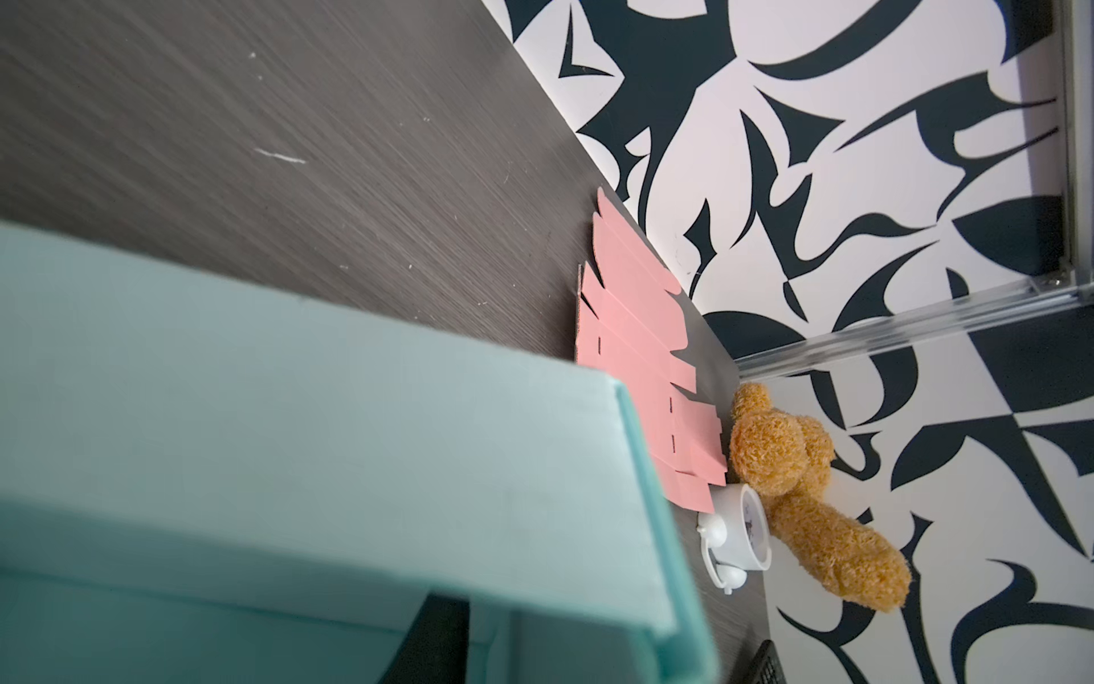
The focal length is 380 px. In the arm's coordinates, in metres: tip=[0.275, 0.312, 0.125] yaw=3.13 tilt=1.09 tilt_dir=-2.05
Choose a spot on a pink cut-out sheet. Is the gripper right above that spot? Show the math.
Pink cut-out sheet: pixel (632, 331)
Spot straight below the gripper: (348, 555)
Gap right in the picture ≈ 0.276 m
Gap up in the picture ≈ 0.203 m
Picture right, in the arm's axes = (cos(yaw), sin(yaw)) = (cos(3.13), sin(3.13)) = (-1.000, 0.012)
Picture up, in the arm's axes = (-sin(yaw), cos(yaw)) = (-0.012, -1.000)
Move = gap right × picture right + gap up × picture up = 0.276 × (-1.000, 0.012) + 0.203 × (-0.012, -1.000) = (-0.278, -0.200) m
Goal = tip + move = (0.275, 0.312) + (-0.278, -0.200) = (-0.003, 0.112) m
Length of the move = √((-0.278)² + (-0.200)²) = 0.342 m
Lined up (within 0.02 m)? 0.342 ≥ 0.02, so no
